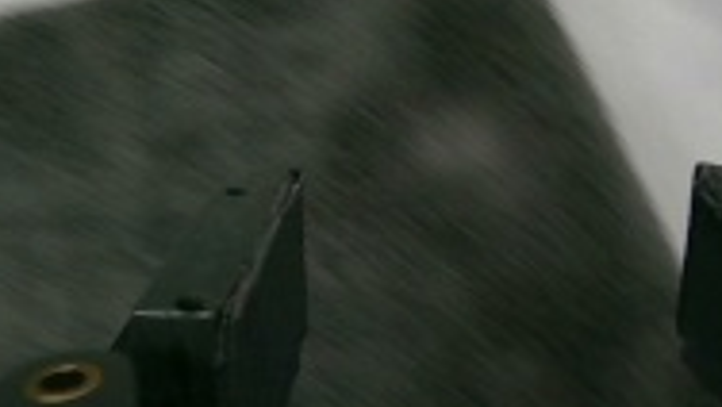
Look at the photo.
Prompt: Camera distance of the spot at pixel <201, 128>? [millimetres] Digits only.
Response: 179

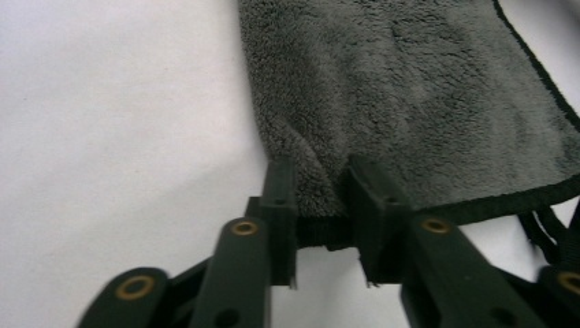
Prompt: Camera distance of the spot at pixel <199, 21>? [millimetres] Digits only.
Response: 134

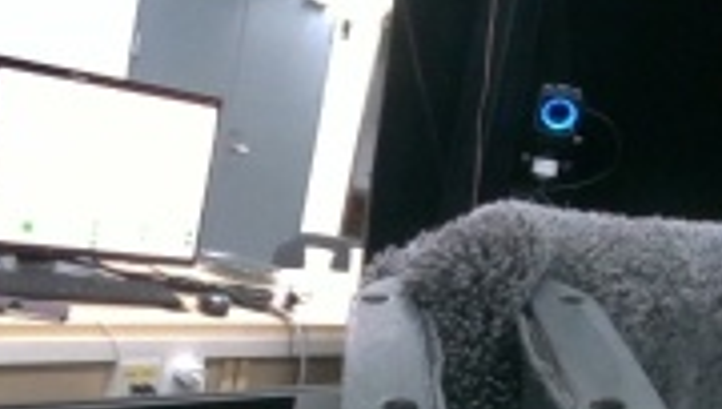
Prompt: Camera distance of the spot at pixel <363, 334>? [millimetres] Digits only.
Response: 96

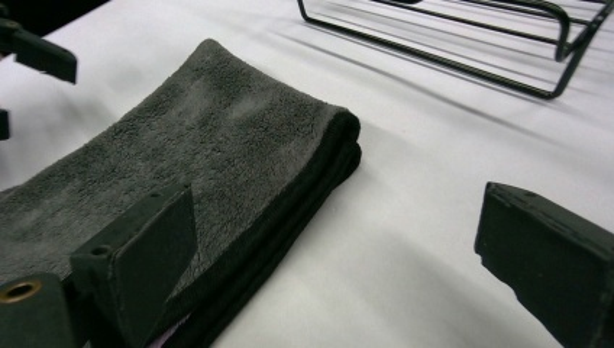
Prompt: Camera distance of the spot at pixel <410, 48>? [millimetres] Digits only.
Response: 211

